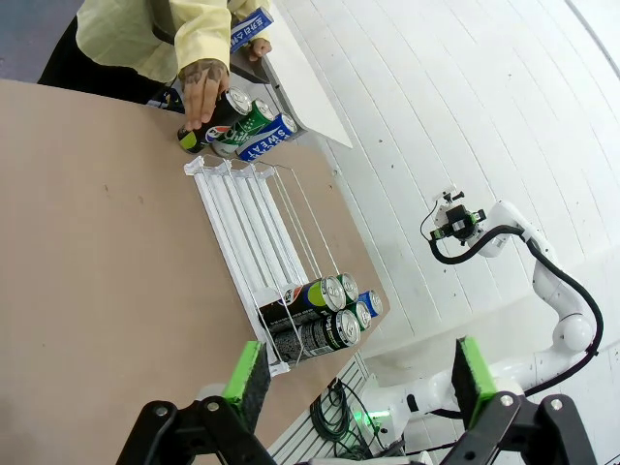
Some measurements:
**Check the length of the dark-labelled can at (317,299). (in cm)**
approximately 13.3 cm

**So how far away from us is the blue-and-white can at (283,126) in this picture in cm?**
approximately 66.5 cm

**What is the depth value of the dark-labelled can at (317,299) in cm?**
approximately 49.4 cm

